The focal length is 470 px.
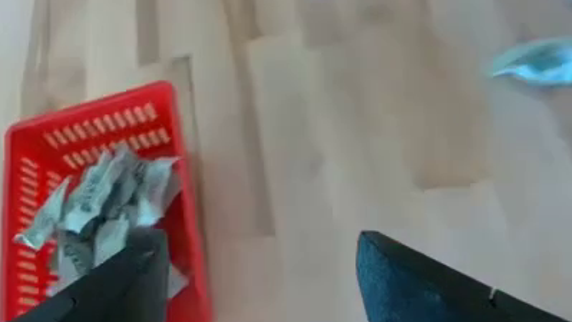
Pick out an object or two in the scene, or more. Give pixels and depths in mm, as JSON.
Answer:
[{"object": "bin", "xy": [32, 143], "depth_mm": 281}]

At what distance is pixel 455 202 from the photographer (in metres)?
0.288

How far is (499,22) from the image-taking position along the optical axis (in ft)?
1.114

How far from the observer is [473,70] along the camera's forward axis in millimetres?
325

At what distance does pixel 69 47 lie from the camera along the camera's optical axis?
0.371 meters

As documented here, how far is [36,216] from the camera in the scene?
25.4 cm

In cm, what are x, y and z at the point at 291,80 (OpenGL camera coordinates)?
(0.3, 5.7, -33.6)

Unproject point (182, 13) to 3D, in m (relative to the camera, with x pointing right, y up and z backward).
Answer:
(-0.085, 0.121, -0.374)

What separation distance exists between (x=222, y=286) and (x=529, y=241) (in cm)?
17.4

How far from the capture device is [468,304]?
0.239 feet

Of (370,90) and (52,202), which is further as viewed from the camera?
(370,90)

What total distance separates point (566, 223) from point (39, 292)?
0.988 feet

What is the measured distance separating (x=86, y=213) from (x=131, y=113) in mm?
71

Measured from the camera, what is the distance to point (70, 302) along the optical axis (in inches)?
2.57

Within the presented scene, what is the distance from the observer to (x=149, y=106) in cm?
28.5

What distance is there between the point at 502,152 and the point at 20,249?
291mm

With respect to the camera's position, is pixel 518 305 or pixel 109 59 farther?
pixel 109 59

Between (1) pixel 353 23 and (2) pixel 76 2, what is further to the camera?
(2) pixel 76 2
